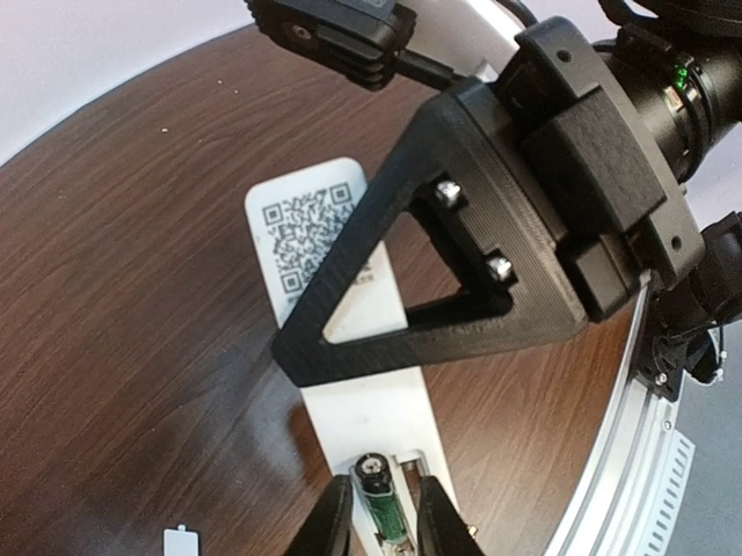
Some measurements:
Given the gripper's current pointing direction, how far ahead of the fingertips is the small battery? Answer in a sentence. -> Ignoring sideways offset, the small battery is ahead of the fingertips along the gripper's axis by 1.2 centimetres.
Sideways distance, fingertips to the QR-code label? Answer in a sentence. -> The arm's lateral step to align the jaws with the QR-code label is 2.2 centimetres left.
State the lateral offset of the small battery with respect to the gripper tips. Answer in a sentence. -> For the fingers to line up with the small battery, the hand should shift 0.4 centimetres left.
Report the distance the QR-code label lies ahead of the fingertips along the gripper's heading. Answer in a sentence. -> Depth-wise, along the approach, the QR-code label lies in front of the fingers by 4.0 centimetres.
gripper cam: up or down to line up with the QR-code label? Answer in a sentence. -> In the gripper's camera frame, the direction toward the QR-code label is up.
